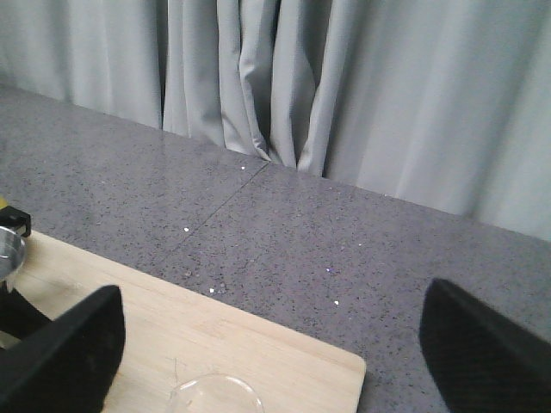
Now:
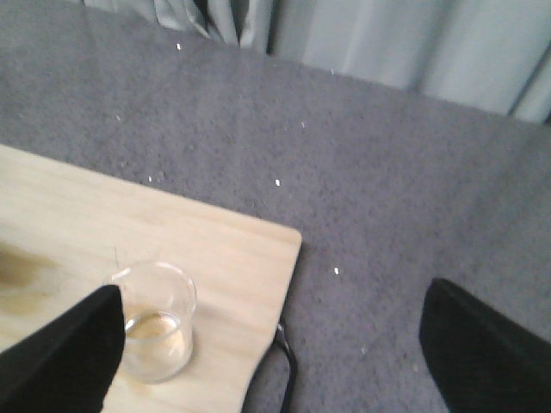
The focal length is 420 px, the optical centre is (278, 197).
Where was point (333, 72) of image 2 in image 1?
[387, 196]
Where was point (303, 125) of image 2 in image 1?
[360, 245]
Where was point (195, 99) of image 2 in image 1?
[257, 215]
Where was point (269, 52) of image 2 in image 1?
[324, 176]
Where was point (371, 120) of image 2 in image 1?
[429, 245]
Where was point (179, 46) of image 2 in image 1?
[243, 168]
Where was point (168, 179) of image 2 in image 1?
[228, 291]
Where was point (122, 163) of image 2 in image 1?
[187, 273]
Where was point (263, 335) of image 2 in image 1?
out of view
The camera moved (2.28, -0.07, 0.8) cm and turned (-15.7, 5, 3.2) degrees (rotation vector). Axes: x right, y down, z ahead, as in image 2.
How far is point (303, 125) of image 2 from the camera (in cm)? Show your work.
In image 1: (360, 245)
Lens distortion: small
Corrected for the turn = (360, 245) rotated by (15.7, -5, -3.2) degrees = (322, 126)
Parallax in x = 322 − 303 = 19 px
Pixels from centre = 322 − 278 = 44 px
Depth = (focal length × move right − pixels from centre × move ahead) ÷ parallax = (420 × 2.28 − 44 × 0.8) ÷ 19 = (957.6 − 35.2) ÷ 19 = 922.4 ÷ 19 = 48.5 cm
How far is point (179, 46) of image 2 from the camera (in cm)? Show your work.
In image 1: (243, 168)
Lens distortion: small
Corrected for the turn = (243, 168) rotated by (15.7, -5, -3.2) degrees = (197, 49)
Parallax in x = 197 − 179 = 18 px
Pixels from centre = 197 − 278 = -81 px
Depth = (focal length × move right − pixels from centre × move ahead) ÷ parallax = (420 × 2.28 − (-81) × 0.8) ÷ 18 = (957.6 − (-64.8)) ÷ 18 = 1022.4 ÷ 18 = 56.8 cm
